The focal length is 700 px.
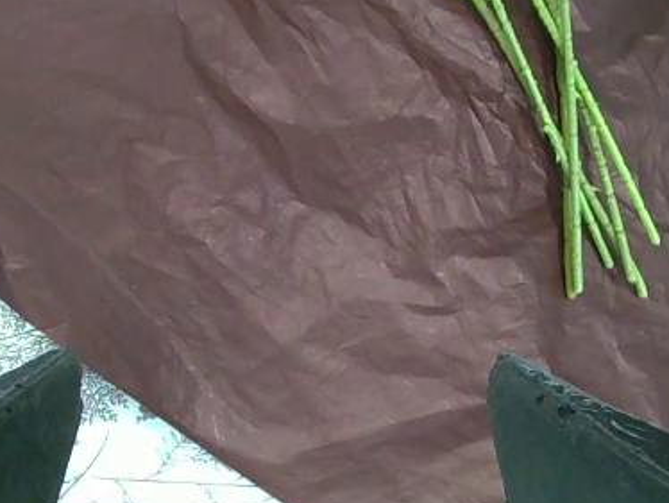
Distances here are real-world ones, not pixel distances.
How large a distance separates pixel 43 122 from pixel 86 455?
0.522ft

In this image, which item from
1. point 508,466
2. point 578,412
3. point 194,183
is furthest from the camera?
point 194,183

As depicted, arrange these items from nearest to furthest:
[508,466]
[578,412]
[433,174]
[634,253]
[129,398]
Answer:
[578,412]
[508,466]
[129,398]
[433,174]
[634,253]

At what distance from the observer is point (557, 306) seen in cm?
41.0

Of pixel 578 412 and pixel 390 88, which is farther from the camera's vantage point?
pixel 390 88

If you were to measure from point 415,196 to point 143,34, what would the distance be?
0.167 metres

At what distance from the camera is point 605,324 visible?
41.8cm

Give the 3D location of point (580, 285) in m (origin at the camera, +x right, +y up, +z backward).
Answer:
(0.140, -0.020, -0.409)

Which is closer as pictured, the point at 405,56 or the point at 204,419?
the point at 204,419

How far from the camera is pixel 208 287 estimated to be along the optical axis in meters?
0.342

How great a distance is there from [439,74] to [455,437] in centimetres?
20.4

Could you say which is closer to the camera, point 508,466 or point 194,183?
point 508,466

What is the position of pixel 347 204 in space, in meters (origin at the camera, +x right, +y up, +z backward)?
(0.007, 0.025, -0.376)

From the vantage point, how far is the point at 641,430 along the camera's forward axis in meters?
0.102

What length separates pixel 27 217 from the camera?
318mm

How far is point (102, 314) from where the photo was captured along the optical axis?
322mm

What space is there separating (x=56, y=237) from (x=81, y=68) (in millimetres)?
86

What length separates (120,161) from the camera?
338 millimetres

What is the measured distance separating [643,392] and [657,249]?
3.51 inches

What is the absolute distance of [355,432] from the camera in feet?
1.157

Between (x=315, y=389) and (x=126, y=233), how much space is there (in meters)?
0.122

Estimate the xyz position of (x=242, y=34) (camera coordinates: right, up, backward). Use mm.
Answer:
(-49, 115, -372)

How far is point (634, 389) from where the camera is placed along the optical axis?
0.415 meters
